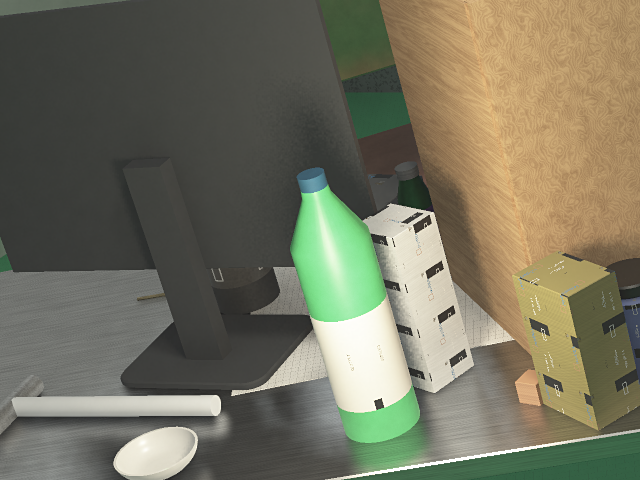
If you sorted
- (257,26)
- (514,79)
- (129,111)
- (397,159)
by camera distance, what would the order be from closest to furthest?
(514,79) < (257,26) < (129,111) < (397,159)

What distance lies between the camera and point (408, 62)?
2048 millimetres

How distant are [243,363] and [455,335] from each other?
304mm

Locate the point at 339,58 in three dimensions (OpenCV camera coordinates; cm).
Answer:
(4.1, -37.7, 359.8)

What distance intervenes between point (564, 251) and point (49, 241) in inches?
28.25

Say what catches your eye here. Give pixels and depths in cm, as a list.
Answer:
- monitor (174, 160): 208.6 cm
- bowl (157, 454): 201.2 cm

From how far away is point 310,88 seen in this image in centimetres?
194.6

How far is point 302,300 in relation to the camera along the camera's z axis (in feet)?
7.518

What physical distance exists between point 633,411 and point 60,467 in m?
0.683

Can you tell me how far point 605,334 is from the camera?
179.1 cm

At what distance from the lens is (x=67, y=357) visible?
2328 millimetres

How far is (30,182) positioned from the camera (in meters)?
2.212

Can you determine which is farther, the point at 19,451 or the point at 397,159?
the point at 397,159

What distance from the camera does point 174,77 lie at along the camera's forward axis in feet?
6.645

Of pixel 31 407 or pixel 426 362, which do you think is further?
pixel 31 407

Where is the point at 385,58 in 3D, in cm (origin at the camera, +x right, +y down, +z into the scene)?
(13.7, -37.9, 361.2)

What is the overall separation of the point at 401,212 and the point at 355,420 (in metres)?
0.240

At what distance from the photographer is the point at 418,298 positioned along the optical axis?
1937 mm
